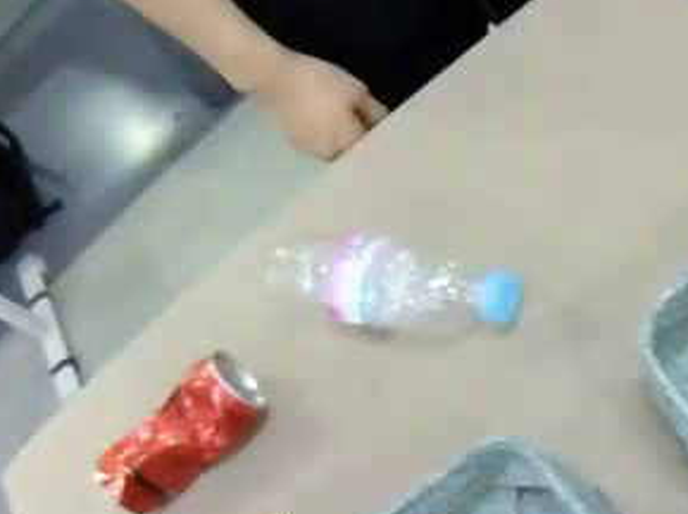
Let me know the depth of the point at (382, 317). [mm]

544 mm

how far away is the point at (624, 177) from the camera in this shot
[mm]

536 mm

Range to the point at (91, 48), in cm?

255.8 cm

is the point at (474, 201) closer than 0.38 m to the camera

no

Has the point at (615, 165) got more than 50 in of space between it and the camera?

no

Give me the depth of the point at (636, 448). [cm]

46.4 cm

